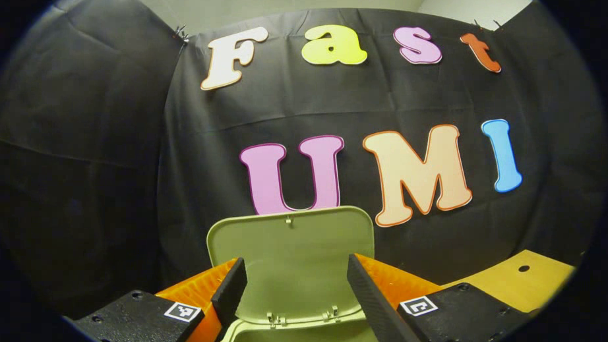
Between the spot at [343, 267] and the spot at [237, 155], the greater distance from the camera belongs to the spot at [237, 155].
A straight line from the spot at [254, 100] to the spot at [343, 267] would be 61.1 cm long.
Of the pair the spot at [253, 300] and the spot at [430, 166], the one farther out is the spot at [430, 166].
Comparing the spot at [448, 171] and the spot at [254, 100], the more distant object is the spot at [254, 100].
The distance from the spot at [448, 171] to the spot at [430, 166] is 7.2 cm.
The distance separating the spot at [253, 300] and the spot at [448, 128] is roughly 71.2 cm.
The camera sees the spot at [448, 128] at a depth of 55.4 cm.
